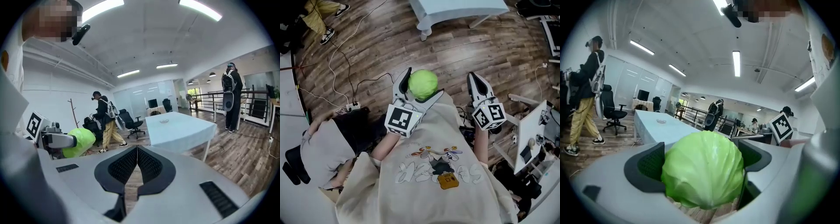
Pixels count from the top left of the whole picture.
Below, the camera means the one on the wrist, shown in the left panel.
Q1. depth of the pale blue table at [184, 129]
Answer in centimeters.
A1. 66.6 cm

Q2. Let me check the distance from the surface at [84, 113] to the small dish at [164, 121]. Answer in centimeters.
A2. 292.2 cm

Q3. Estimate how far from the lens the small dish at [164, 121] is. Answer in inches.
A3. 41.2 in

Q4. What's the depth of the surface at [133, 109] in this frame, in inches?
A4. 180.8 in

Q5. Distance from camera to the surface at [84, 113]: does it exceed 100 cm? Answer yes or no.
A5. Yes

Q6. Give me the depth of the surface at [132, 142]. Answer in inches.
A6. 79.0 in

